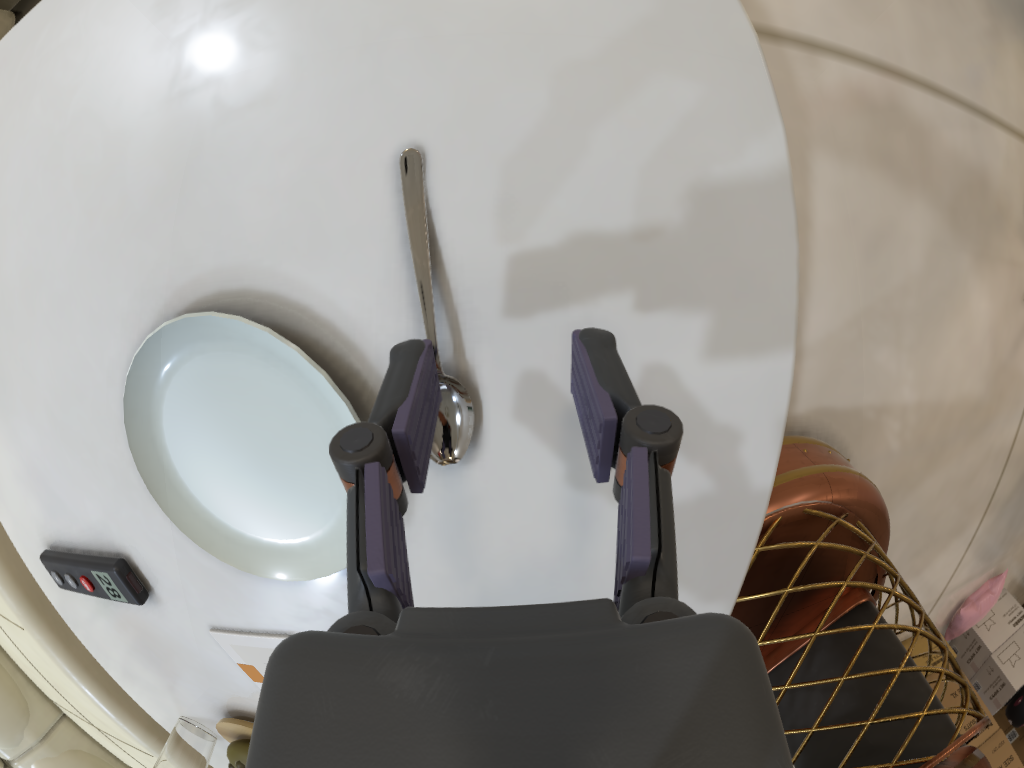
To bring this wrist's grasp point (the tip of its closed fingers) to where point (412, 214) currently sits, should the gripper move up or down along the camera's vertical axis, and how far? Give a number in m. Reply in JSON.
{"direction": "up", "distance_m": 0.070}

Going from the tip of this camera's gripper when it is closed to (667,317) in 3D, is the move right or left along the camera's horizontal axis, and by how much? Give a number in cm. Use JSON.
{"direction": "right", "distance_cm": 7.2}

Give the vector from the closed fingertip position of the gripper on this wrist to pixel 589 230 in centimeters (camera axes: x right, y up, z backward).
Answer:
(3.4, 6.5, -3.9)

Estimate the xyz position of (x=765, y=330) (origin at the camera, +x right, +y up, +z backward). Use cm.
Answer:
(12.3, 2.6, -19.2)

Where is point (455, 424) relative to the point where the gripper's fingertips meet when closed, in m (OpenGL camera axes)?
(-0.024, -0.017, -0.069)

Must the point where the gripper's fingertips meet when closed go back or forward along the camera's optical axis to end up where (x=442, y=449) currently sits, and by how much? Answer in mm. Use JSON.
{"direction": "forward", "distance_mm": 70}

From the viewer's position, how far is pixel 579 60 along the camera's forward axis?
0.15m

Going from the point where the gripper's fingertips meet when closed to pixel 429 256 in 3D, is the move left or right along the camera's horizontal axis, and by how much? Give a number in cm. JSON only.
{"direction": "left", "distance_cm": 3.1}

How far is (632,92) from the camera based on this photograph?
0.502ft

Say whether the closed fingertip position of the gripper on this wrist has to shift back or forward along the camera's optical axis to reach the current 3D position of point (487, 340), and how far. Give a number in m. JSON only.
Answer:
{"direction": "forward", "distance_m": 0.056}

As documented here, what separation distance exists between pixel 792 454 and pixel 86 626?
3.436ft

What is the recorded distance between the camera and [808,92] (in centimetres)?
48.9

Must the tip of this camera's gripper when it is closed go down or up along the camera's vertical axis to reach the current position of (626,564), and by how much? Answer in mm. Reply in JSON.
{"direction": "down", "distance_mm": 31}

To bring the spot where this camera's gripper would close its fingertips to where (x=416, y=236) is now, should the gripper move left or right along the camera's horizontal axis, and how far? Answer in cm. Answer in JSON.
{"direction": "left", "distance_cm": 3.6}

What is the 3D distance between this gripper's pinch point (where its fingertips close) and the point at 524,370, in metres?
0.06

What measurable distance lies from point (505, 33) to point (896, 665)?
950mm

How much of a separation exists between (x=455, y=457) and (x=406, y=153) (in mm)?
135

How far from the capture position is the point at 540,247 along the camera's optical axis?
0.18 metres

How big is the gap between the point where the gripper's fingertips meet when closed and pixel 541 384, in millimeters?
66

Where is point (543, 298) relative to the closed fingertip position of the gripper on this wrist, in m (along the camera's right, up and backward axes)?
(0.015, 0.038, -0.050)
